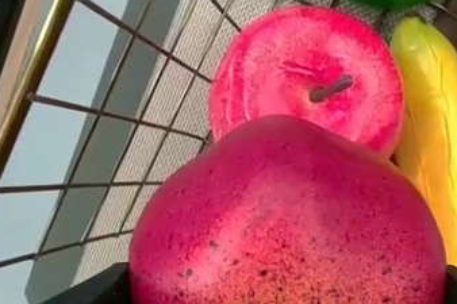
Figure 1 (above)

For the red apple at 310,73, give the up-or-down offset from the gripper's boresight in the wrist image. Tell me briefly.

Nudge it 1.8 in up.

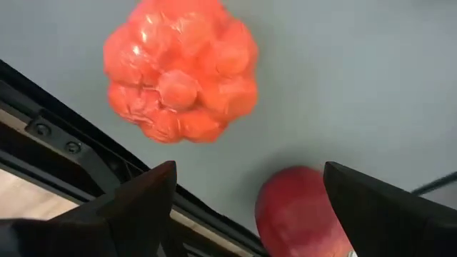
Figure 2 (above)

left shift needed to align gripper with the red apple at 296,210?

No.

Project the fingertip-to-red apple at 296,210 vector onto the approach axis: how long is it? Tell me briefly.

1.1 in more.

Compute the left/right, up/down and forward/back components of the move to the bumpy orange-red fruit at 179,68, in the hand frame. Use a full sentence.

It's 1.2 in to the left, 1.9 in up and 0.0 in forward.

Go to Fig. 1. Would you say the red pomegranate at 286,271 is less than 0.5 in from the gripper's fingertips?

No.

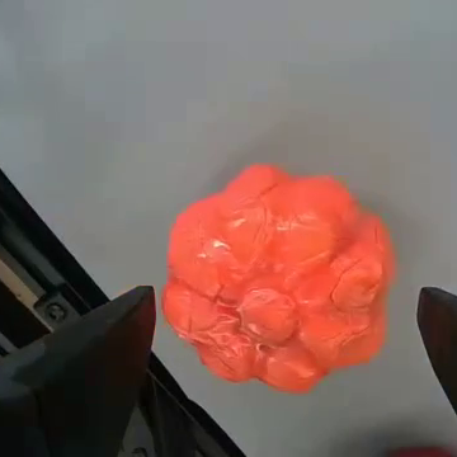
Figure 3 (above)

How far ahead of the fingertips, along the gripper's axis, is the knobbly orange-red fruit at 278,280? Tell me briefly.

The knobbly orange-red fruit at 278,280: 0.3 in.

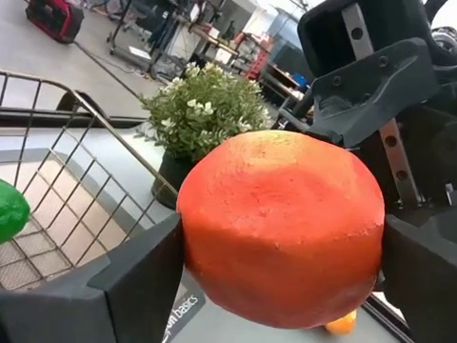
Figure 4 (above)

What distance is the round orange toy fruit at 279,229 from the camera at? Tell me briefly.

About 3.4 in.

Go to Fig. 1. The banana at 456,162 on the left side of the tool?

No.

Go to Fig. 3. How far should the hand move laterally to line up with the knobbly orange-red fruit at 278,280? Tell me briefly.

0.1 in to the left.

